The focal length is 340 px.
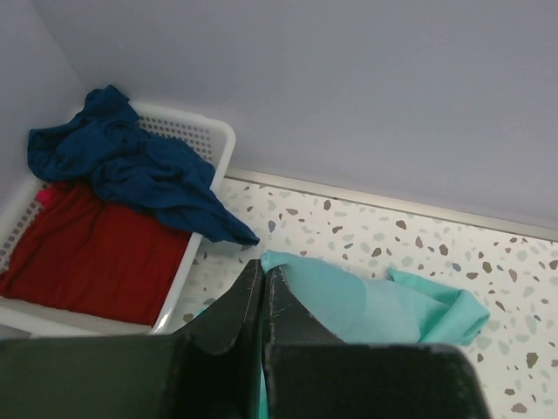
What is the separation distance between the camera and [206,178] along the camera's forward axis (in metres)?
0.488

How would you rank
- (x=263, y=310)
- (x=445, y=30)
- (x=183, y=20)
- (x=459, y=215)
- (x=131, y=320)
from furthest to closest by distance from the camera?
(x=459, y=215)
(x=131, y=320)
(x=183, y=20)
(x=445, y=30)
(x=263, y=310)

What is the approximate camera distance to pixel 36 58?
1.472 ft

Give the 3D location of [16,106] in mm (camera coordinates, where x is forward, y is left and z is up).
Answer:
(436, 348, 138)

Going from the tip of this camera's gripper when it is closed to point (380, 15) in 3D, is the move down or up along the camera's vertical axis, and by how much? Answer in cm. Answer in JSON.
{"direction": "up", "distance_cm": 22.2}

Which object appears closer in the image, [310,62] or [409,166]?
[310,62]

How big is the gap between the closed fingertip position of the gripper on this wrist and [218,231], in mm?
305

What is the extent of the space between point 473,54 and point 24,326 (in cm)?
58.1

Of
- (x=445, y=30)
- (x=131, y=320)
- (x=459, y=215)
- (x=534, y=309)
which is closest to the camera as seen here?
(x=445, y=30)

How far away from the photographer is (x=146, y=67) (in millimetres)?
475

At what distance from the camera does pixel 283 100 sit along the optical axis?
1.543 feet

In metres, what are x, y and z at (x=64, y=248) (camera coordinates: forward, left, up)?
(0.487, 0.318, -0.052)

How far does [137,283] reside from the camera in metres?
0.472

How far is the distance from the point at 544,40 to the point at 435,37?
0.326 ft

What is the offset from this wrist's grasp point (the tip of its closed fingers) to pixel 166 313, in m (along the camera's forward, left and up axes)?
(0.252, 0.132, -0.095)

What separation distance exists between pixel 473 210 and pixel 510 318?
18.1cm

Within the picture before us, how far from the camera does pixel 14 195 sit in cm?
46.1

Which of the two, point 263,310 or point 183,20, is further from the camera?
point 183,20

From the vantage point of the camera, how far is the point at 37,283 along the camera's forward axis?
17.93 inches

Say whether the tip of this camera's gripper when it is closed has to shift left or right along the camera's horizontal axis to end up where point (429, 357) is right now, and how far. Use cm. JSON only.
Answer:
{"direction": "right", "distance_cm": 2.2}

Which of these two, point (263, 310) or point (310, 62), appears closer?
point (263, 310)

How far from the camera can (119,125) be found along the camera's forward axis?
1.699ft

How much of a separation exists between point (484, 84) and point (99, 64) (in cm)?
51.1

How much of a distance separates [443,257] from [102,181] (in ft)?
1.769

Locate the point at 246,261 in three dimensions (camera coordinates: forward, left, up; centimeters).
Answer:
(54.0, 6.1, -7.8)

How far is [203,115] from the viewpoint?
53.6 cm

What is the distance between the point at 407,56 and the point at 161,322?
411mm
